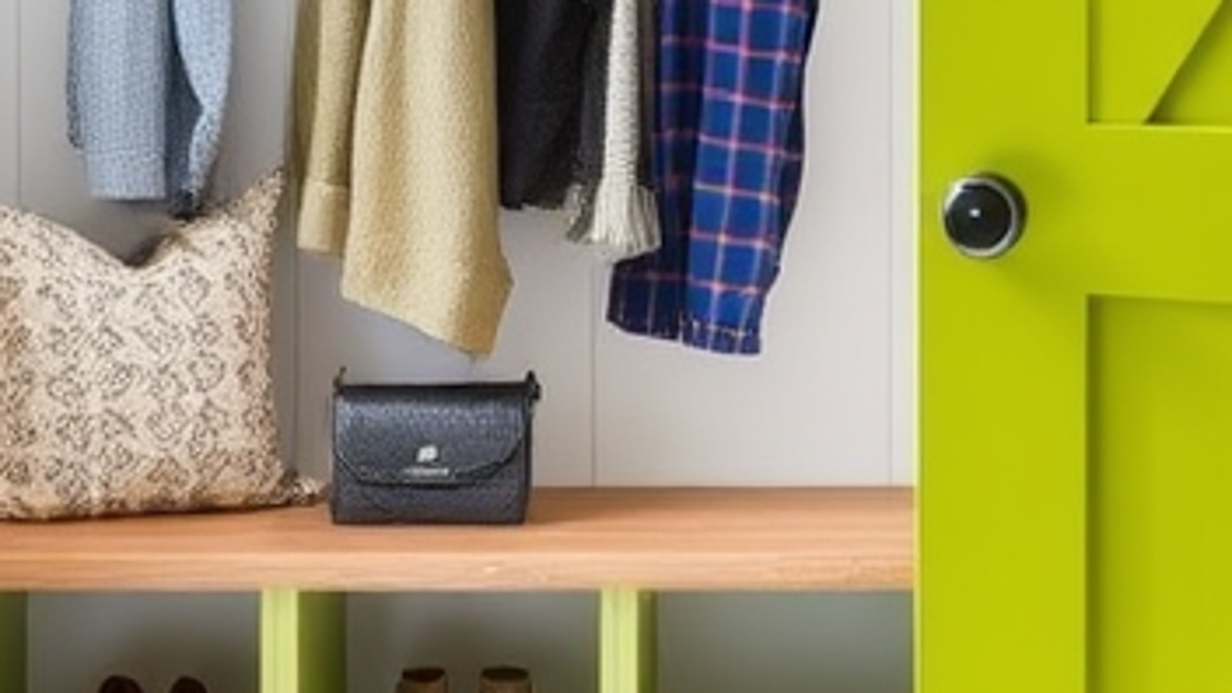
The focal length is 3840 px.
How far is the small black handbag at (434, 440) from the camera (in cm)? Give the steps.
Edge pixels: (331, 450), (532, 450)
True span ≈ 23.5 cm
Span in pixels = 532 − 331 = 201 px
Distance = focal length × true span ÷ span in pixels = 3840 × 23.5 ÷ 201 = 449.0 cm
